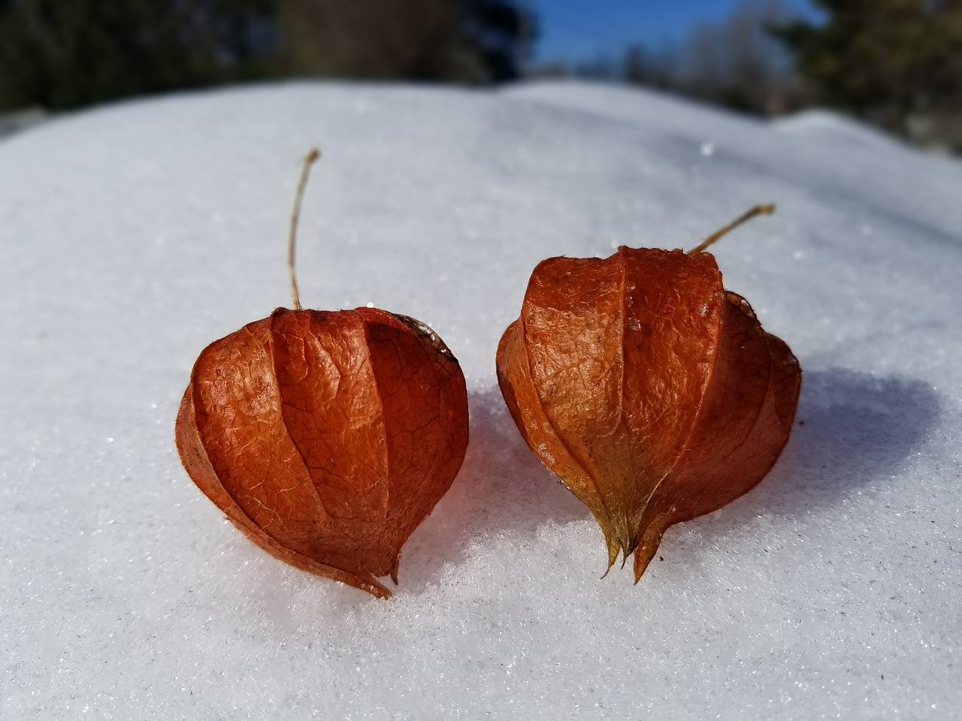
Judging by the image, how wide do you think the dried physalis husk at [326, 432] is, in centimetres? 3.8
